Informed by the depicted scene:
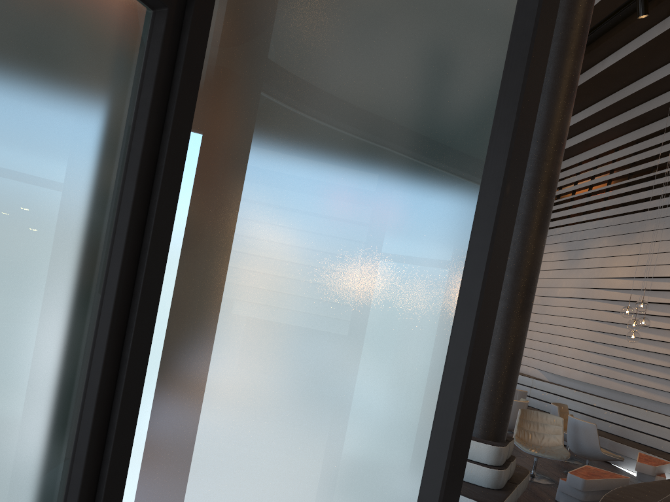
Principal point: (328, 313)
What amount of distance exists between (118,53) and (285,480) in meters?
0.58

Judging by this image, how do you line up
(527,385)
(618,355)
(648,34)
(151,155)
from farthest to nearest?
(527,385), (618,355), (648,34), (151,155)

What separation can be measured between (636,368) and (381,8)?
9.61m

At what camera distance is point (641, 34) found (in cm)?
772

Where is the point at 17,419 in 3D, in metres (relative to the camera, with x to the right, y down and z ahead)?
(-0.37, 0.12, 0.68)

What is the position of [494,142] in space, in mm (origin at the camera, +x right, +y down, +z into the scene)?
(172, -177, 597)

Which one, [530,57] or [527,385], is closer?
[530,57]

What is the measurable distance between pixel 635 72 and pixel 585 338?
14.0 feet

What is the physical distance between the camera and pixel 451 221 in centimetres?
65

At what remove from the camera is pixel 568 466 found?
26.5 feet

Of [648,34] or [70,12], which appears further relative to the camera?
[648,34]

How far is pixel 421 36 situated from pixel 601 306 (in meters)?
10.1

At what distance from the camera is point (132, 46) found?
0.73m

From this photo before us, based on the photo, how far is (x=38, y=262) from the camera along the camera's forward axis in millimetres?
665

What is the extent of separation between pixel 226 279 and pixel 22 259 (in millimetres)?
266

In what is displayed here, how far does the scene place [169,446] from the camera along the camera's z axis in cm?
85

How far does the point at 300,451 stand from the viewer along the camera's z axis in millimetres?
746

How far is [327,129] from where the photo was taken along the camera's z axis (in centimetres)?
76

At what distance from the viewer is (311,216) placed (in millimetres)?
765

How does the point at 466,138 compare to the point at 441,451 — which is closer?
the point at 441,451

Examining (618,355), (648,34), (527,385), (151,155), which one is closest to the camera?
(151,155)

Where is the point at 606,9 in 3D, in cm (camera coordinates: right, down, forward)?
(354, -387, 733)

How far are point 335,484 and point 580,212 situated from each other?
11.3 m
